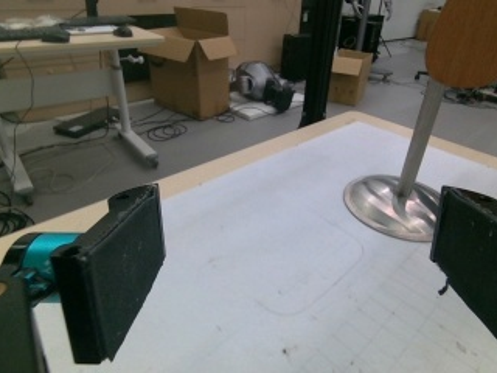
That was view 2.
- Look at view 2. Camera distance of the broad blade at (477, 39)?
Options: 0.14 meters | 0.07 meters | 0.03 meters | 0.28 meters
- 0.28 meters
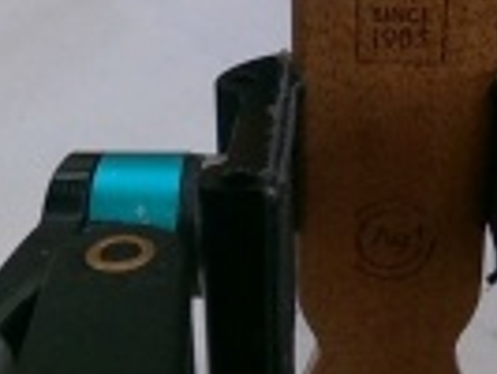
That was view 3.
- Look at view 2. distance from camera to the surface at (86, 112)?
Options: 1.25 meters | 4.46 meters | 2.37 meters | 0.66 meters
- 2.37 meters
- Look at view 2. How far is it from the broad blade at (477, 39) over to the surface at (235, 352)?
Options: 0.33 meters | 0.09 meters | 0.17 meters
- 0.33 meters
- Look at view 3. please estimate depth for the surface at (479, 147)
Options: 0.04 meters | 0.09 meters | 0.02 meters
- 0.09 meters
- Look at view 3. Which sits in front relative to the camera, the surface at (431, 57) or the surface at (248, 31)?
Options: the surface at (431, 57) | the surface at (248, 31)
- the surface at (431, 57)
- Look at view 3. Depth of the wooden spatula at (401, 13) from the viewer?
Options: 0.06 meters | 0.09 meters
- 0.09 meters
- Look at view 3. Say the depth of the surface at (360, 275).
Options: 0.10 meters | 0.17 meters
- 0.10 meters
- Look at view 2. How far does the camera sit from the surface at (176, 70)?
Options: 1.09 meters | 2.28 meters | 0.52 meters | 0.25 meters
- 2.28 meters
